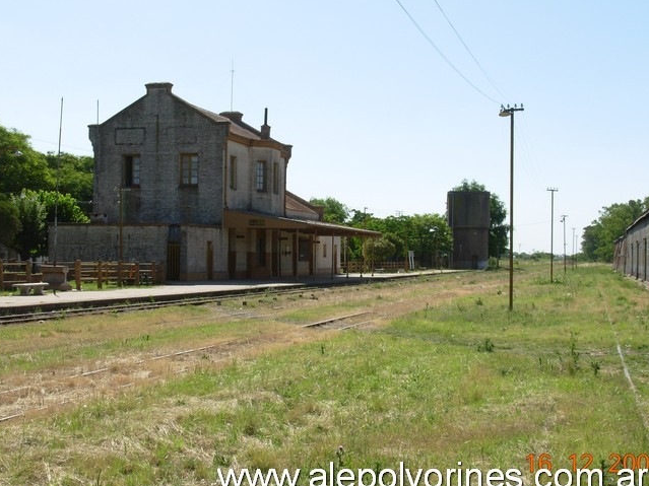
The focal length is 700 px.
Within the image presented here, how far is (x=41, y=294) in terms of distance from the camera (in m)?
24.5

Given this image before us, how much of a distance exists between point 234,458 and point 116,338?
9003 mm

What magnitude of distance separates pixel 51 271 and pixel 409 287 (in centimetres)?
1881

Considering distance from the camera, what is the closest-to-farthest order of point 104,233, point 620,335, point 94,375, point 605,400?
point 605,400
point 94,375
point 620,335
point 104,233

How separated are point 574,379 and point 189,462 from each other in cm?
618

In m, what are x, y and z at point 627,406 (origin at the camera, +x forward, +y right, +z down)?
(8.06, 3.47, 1.87)

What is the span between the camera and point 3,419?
7280 millimetres

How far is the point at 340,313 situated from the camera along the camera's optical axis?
21543mm

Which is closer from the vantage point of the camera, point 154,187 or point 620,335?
point 620,335

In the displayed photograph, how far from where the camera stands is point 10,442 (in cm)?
628

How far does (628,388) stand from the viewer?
9.30 m

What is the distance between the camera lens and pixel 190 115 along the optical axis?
133ft

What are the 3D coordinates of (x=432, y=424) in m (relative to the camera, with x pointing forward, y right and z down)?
(7.22, 1.11, 1.87)

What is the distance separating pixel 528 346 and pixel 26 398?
9518 mm

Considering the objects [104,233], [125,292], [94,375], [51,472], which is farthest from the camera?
[104,233]

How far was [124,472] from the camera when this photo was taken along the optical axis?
223 inches

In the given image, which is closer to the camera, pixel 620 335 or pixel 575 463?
pixel 575 463

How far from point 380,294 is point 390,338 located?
1613 cm

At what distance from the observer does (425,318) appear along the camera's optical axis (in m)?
19.7

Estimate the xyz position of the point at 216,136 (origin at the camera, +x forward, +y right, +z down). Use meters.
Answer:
(40.04, -6.12, -6.06)

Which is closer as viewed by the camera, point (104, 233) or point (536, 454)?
point (536, 454)

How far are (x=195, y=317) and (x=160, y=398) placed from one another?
11658 mm

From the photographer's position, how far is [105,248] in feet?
121
